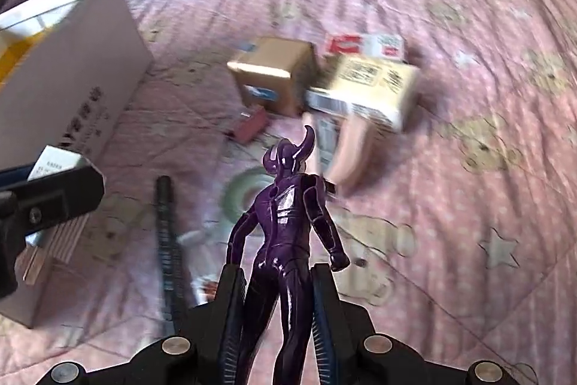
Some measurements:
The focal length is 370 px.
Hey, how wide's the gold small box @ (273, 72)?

From the image, the width of the gold small box @ (273, 72) is estimated at 2.6 in.

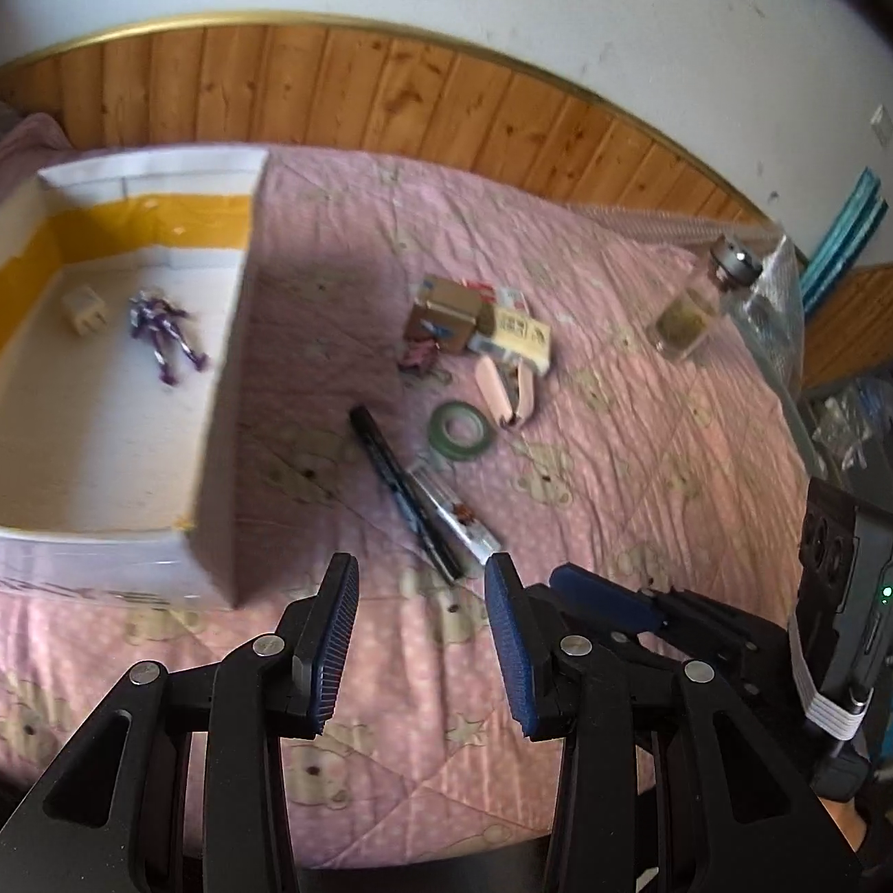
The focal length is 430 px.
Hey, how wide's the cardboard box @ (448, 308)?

From the image, the width of the cardboard box @ (448, 308) is estimated at 2.1 in.

